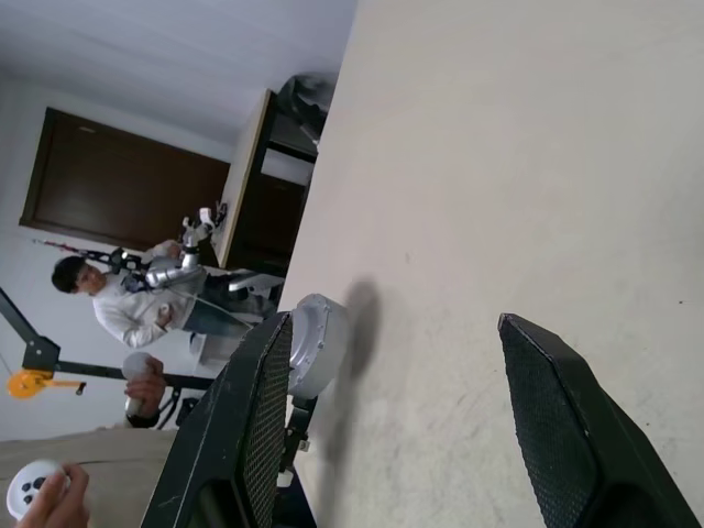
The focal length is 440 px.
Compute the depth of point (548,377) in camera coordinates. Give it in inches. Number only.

3.1

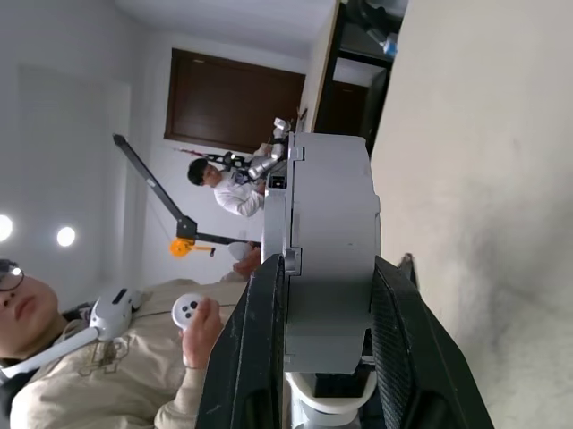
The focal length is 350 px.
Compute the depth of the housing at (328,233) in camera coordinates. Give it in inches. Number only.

3.7

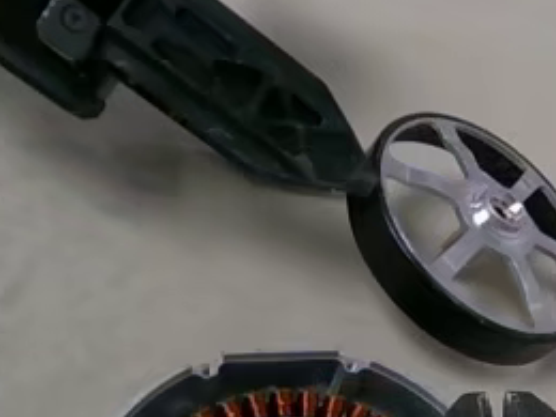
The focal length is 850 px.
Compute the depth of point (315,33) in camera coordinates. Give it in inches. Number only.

12.0

